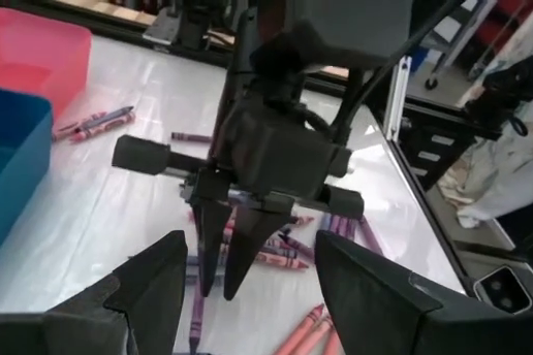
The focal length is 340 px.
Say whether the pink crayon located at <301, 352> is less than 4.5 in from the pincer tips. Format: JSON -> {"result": false}
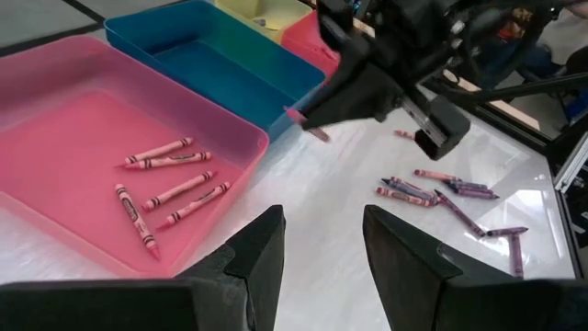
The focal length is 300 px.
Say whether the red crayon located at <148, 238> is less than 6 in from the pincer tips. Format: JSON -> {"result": false}
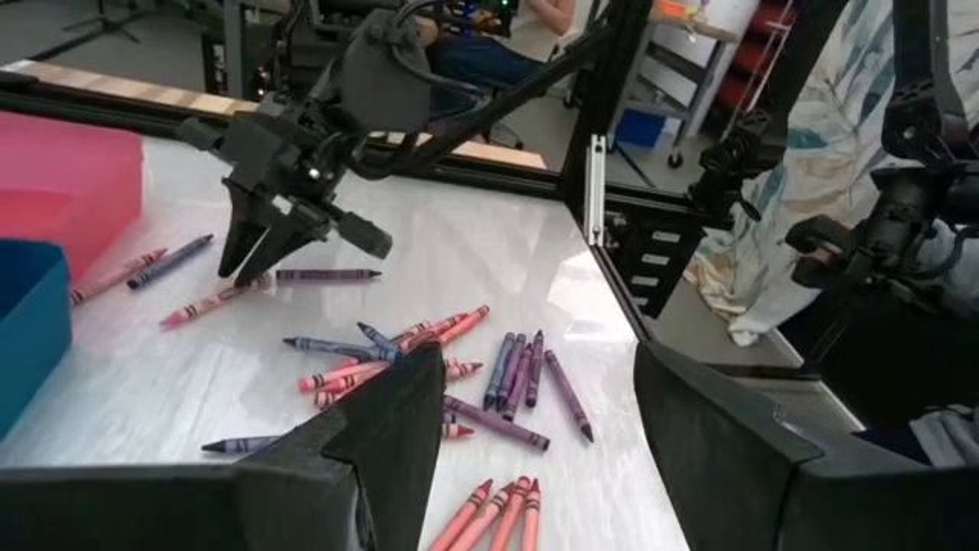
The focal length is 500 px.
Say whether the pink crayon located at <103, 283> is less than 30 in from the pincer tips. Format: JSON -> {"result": true}
